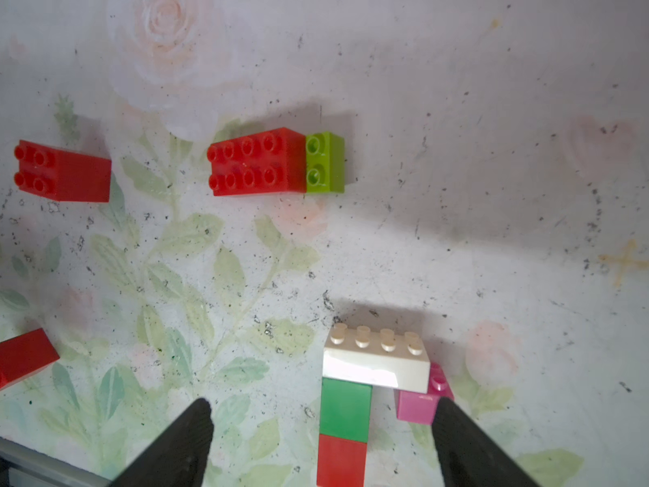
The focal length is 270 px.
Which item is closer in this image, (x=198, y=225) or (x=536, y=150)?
(x=536, y=150)

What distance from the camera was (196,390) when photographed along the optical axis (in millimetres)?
226

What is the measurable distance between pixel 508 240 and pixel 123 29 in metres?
0.30

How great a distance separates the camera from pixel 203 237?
20.9 centimetres

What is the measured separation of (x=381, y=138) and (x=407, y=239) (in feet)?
0.21

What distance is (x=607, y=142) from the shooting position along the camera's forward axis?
15.6 centimetres

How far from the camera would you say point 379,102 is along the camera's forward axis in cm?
17.6

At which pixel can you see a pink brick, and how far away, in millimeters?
(415, 405), 162 millimeters

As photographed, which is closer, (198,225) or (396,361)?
(396,361)

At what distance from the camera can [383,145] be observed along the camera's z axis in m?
0.18

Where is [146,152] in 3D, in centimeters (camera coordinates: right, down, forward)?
(-13.7, -6.4, 21.0)

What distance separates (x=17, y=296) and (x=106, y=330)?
0.10 metres

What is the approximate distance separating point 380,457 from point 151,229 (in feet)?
0.80

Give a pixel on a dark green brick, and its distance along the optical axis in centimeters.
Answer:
(345, 409), 17.1 centimeters

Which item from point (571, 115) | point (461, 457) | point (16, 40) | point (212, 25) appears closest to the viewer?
point (461, 457)

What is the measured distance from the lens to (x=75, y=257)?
0.23 meters

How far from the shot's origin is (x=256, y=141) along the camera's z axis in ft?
0.52

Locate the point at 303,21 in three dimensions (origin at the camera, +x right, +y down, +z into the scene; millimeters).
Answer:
(-13, -132, 179)

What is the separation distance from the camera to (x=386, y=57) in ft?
0.56

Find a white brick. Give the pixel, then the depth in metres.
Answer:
(375, 362), 0.162 metres
